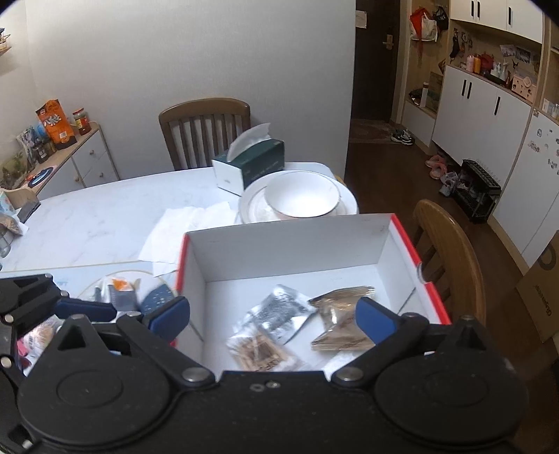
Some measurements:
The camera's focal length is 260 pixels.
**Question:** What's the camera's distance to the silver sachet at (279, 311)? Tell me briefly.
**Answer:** It's 33.6 centimetres away.

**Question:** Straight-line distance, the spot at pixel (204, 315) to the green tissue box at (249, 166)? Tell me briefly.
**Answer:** Best guess: 30.3 centimetres.

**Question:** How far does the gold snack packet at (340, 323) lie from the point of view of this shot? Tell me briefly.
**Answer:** About 29.1 centimetres from the camera.

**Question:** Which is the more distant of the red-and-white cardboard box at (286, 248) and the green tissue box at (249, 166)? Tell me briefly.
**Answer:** Probably the green tissue box.

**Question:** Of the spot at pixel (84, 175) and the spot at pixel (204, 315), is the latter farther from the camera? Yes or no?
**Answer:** No

